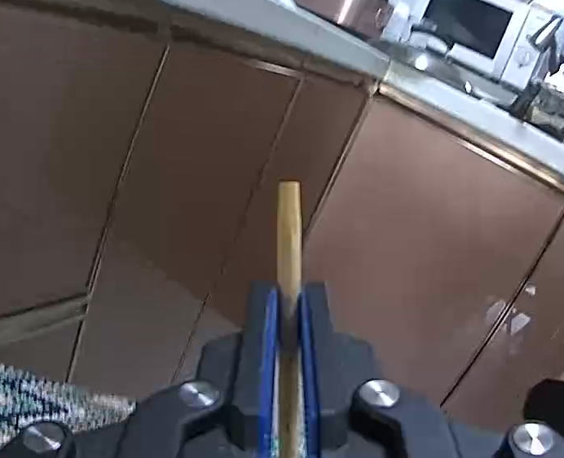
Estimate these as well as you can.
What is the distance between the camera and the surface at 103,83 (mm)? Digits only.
417

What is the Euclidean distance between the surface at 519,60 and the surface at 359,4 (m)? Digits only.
0.494

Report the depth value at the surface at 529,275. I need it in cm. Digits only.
88.4

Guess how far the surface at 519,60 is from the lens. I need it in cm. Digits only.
125.8

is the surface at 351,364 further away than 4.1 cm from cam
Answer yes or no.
yes

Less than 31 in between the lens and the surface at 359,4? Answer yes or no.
no

